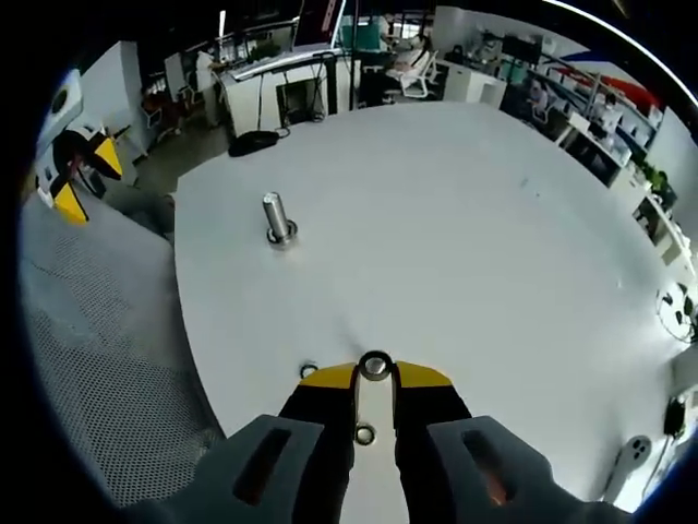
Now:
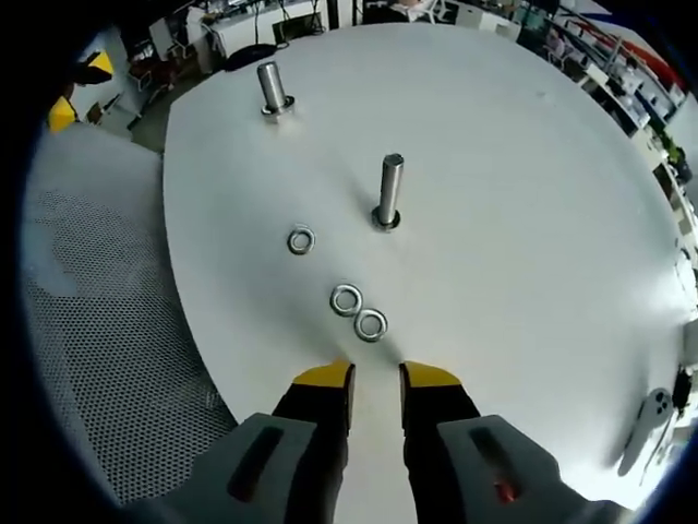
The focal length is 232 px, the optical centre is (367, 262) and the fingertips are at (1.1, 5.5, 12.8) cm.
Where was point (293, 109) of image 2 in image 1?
[297, 237]
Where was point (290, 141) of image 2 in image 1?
[296, 267]
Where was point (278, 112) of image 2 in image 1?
[283, 242]
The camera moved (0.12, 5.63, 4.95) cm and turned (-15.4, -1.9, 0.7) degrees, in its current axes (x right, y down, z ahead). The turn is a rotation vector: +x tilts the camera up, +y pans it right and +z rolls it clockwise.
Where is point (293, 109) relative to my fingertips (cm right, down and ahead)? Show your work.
In image 1: (297, 237)
Lens distortion: too large to triangulate
Estimated depth: about 18.5 cm
Right of the camera: about -7.3 cm
Down from the camera: about -15.2 cm
Offset = (right, down, depth) - fingertips = (-7.3, -15.2, 18.5) - (1.1, 5.5, 12.8) = (-8.4, -20.7, 5.7) cm
Between the fingers? no
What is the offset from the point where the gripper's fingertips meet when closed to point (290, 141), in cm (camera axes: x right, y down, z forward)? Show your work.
In image 1: (296, 267)
Lens distortion: too large to triangulate
Estimated depth: about 17.6 cm
Right of the camera: about -6.8 cm
Down from the camera: about -10.7 cm
Offset = (right, down, depth) - fingertips = (-6.8, -10.7, 17.6) - (1.1, 5.5, 12.8) = (-7.9, -16.2, 4.8) cm
Between the fingers? no
